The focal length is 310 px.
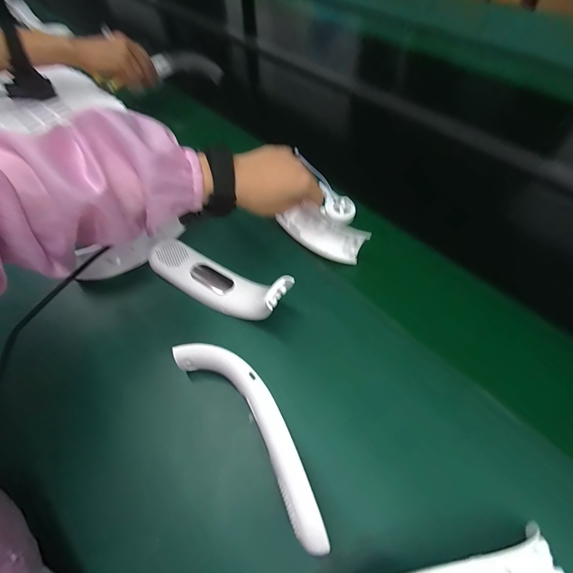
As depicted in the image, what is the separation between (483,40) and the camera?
6.259 ft

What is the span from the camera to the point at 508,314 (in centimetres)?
67.0

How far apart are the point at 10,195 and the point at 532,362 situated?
2.732 ft

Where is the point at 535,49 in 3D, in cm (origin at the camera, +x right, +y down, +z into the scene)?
(155.1, -147.7, 192.1)

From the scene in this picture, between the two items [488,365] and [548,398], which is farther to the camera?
[488,365]

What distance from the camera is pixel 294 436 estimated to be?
0.43 m

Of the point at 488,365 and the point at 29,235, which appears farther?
the point at 488,365

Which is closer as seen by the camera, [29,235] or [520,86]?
[29,235]

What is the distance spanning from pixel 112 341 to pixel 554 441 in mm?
735

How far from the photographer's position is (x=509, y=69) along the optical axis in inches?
78.14

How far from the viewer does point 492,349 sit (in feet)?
2.20

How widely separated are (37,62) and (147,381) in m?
0.56

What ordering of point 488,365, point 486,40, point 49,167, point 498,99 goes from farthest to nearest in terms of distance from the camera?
point 498,99, point 486,40, point 488,365, point 49,167

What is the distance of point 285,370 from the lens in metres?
0.45

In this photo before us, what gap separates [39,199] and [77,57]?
491 mm

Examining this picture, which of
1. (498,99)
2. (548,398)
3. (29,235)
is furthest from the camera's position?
(498,99)

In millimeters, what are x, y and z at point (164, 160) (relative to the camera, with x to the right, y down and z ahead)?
(-104, -107, 263)

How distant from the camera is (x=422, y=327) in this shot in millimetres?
744

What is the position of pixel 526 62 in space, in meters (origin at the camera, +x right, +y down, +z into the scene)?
(1.517, -1.420, 1.949)

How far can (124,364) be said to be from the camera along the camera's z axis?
408mm

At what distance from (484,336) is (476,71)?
217.5cm

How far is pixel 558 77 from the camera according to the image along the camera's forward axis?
194.6cm

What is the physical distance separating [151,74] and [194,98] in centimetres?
12.6
